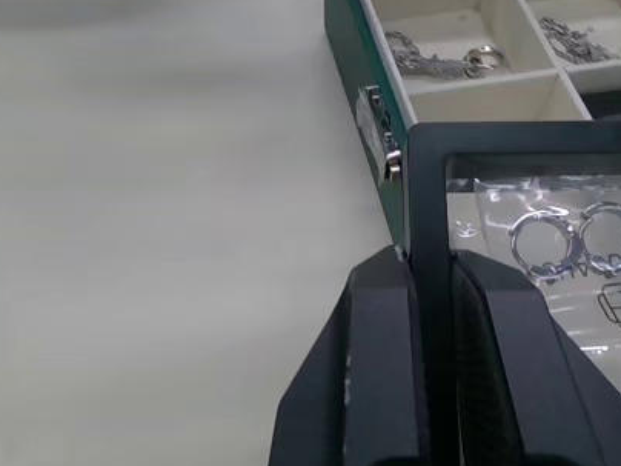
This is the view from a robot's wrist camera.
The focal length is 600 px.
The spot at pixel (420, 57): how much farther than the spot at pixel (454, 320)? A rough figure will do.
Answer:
19 centimetres.
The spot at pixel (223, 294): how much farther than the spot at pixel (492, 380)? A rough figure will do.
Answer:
17 centimetres.
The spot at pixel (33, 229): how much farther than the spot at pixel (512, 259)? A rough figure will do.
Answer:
15 centimetres.
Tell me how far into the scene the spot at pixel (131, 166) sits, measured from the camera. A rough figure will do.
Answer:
27 centimetres.
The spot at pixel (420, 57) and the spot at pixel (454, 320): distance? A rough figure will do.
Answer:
22 centimetres.
